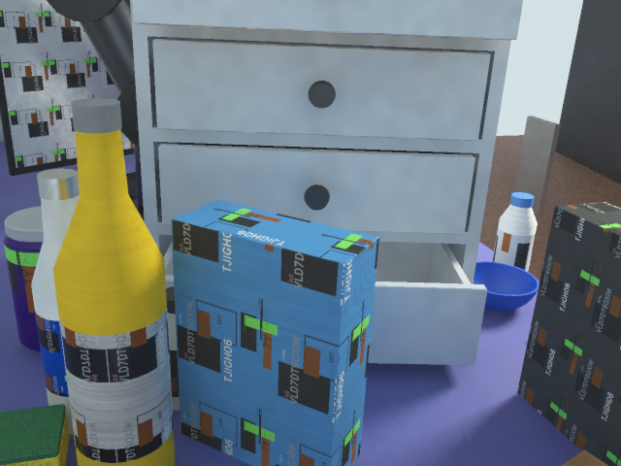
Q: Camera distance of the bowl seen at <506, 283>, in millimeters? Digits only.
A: 824
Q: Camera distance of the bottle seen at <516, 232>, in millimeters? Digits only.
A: 831
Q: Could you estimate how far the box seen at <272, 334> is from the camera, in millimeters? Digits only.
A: 451
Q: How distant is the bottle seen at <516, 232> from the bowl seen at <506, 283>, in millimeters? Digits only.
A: 73
